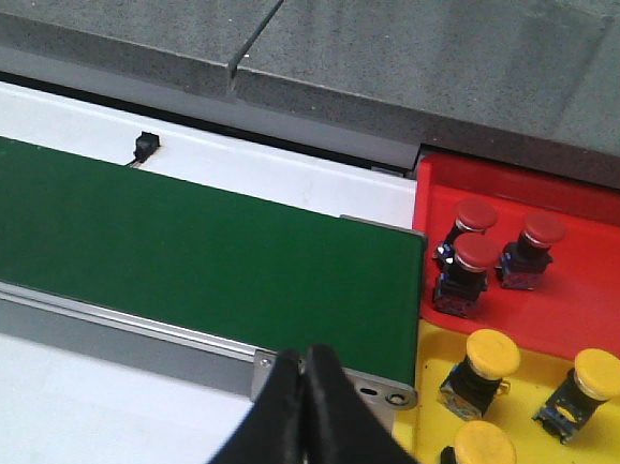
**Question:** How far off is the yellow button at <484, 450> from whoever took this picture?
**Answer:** Approx. 320 millimetres

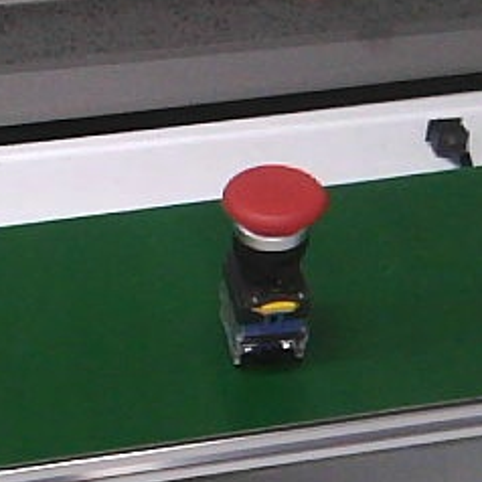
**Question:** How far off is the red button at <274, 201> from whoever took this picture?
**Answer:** Approx. 358 millimetres

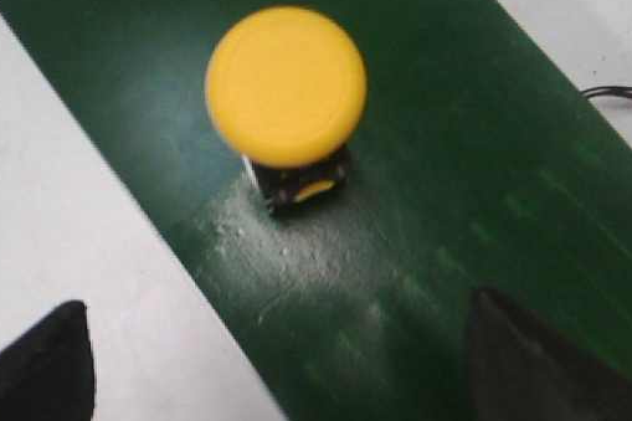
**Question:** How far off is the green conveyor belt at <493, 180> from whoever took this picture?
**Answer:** Approx. 211 millimetres

